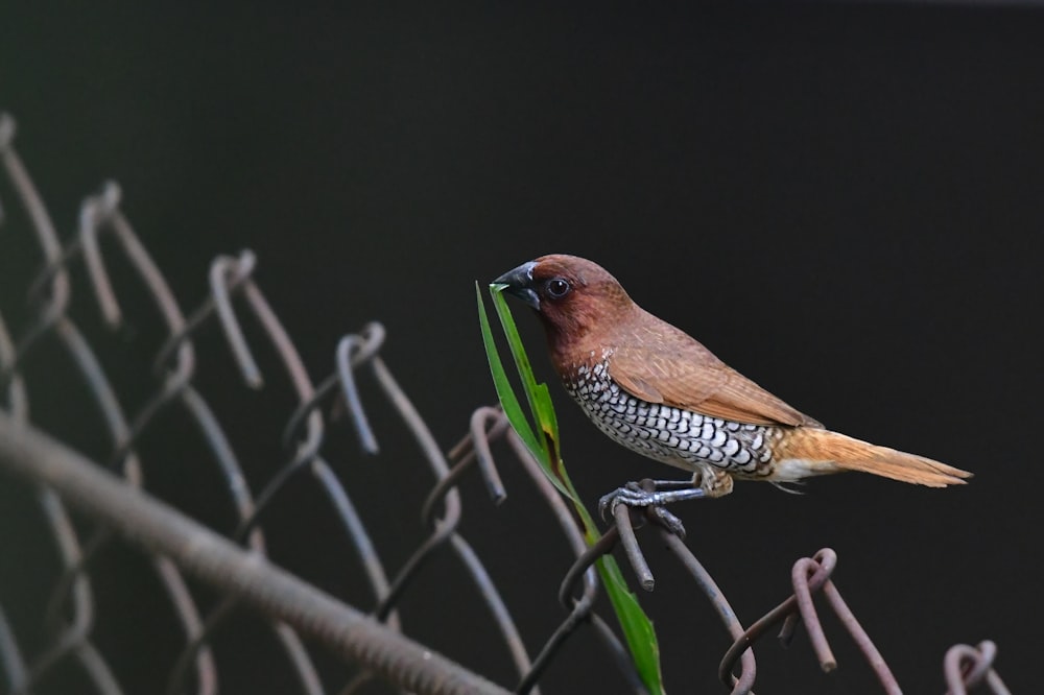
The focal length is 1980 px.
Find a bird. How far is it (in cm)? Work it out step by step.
Location: (682, 396)
Endpoints: (498, 283), (962, 483)
Span in the image = sqrt((962 - 498)^2 + (483 - 283)^2) = 505 px
Real span: about 11.7 cm
Depth = focal length * real span / span in the image = 1980 * 11.7 / 505 = 45.9 cm
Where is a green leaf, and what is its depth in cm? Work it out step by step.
Location: (506, 386)
Endpoints: (475, 284), (538, 459)
Span in the image = sqrt((538 - 475)^2 + (459 - 284)^2) = 186 px
Real span: about 3.7 cm
Depth = focal length * real span / span in the image = 1980 * 3.7 / 186 = 39.4 cm
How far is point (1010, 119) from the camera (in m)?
0.610
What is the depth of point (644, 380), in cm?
45.8
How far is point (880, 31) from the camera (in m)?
0.608
